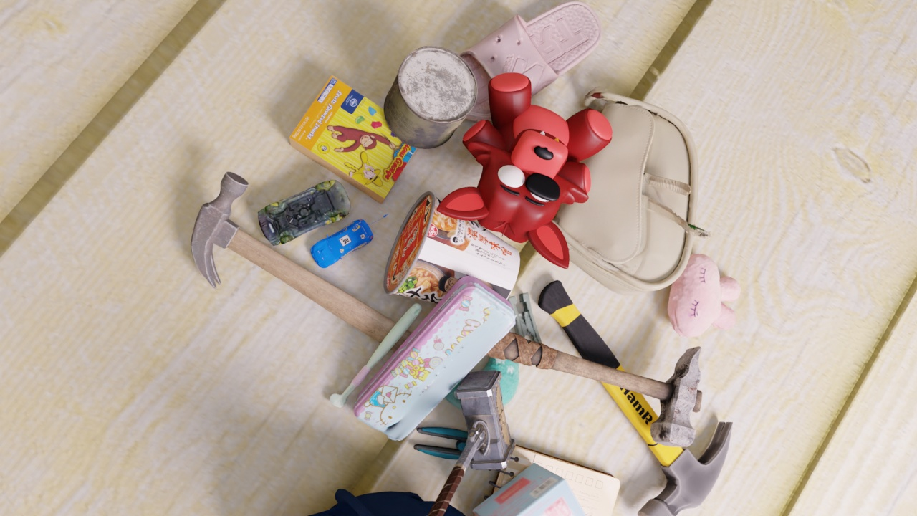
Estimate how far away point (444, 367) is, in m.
0.70
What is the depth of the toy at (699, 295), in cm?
84.2
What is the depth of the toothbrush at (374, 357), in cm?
74.4
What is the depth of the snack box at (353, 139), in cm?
77.1
